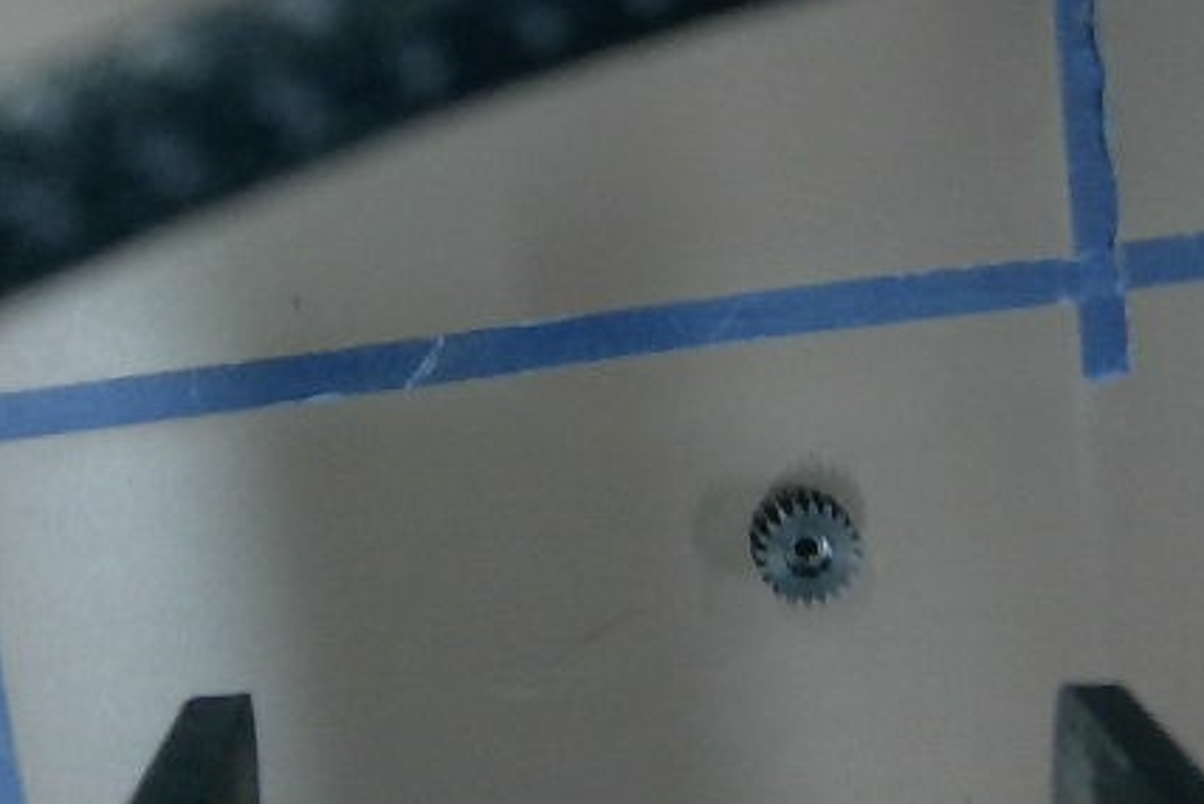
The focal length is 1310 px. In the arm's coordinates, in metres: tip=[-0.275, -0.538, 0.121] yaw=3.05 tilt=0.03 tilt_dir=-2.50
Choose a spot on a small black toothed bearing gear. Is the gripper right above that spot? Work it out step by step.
Small black toothed bearing gear: pixel (805, 537)
Going straight down, the gripper lands at: (599, 470)
Gap right in the image ≈ 0.042 m
Gap up in the image ≈ -0.014 m
Image right, in the arm's axes = (cos(yaw), sin(yaw)) = (cos(3.05), sin(3.05)) = (-0.996, 0.091)
Image up, in the arm's axes = (-sin(yaw), cos(yaw)) = (-0.091, -0.996)
Move = gap right × image right + gap up × image up = 0.042 × (-0.996, 0.091) + (-0.014) × (-0.091, -0.996) = (-0.041, 0.018) m
New position = tip + move = (-0.275, -0.538) + (-0.041, 0.018) = (-0.316, -0.520) m
Length of the move = √((-0.041)² + 0.018²) = 0.045 m
Lined up (within 0.02 m)? 0.045 ≥ 0.02, so no
